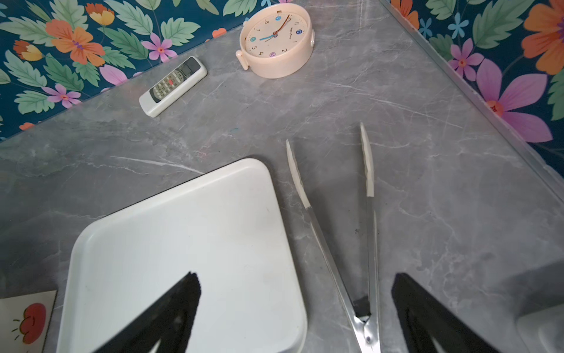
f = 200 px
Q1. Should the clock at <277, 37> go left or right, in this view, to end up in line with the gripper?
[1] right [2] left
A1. [1]

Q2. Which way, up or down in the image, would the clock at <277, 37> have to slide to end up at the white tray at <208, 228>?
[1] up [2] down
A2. [2]

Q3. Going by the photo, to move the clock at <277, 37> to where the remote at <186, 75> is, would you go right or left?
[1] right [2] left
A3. [2]

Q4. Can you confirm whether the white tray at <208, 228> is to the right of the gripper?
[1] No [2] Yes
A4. [1]

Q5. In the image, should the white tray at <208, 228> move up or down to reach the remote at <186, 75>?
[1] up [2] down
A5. [1]

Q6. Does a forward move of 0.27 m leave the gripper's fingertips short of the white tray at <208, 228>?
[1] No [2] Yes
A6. [1]

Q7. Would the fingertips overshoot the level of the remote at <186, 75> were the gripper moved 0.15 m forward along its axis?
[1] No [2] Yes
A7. [1]

